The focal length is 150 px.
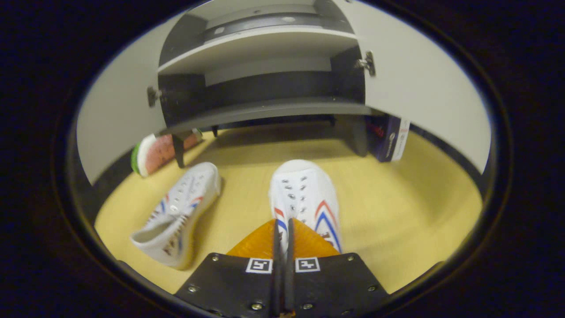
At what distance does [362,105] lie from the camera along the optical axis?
0.712 feet

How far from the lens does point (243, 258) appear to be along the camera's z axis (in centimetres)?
6.7

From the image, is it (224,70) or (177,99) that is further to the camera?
(224,70)

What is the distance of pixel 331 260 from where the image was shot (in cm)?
6.2

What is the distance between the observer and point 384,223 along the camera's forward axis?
0.147 meters

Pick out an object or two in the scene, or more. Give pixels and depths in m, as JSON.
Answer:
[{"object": "white shoe", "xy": [307, 194], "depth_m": 0.166}, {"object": "dark box", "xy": [388, 137], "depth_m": 0.231}]

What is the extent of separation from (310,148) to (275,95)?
0.270 metres

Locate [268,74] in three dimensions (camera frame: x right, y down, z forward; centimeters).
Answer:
(-5.1, -34.7, 40.1)

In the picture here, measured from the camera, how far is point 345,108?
21.8cm

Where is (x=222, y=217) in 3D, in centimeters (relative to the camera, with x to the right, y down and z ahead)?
(-9.2, 9.4, 18.6)

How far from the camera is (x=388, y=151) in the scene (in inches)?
9.94

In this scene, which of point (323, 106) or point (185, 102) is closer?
point (323, 106)

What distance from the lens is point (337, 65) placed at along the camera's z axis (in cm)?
29.2

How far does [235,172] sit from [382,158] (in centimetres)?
33.1

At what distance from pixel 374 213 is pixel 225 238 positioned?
21.6 centimetres

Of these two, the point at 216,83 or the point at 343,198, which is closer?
the point at 343,198

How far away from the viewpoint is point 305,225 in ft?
0.414

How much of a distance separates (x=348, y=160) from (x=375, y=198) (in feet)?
0.415
